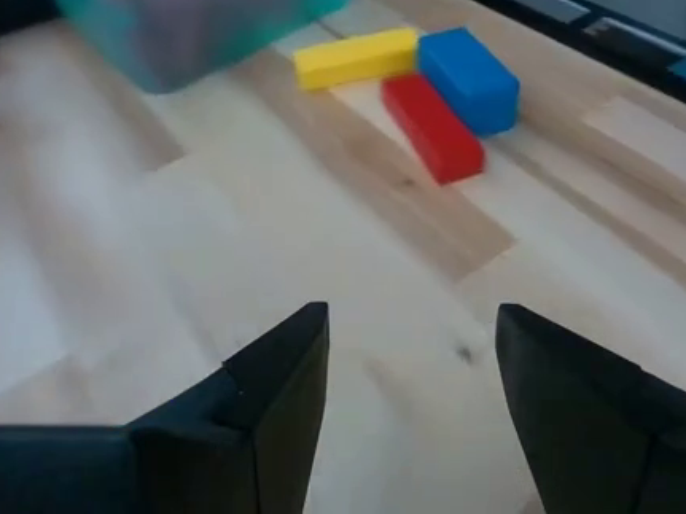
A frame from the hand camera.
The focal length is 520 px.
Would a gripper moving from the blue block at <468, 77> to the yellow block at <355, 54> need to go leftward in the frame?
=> Yes.
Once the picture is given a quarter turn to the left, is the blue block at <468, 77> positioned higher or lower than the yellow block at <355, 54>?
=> Higher.
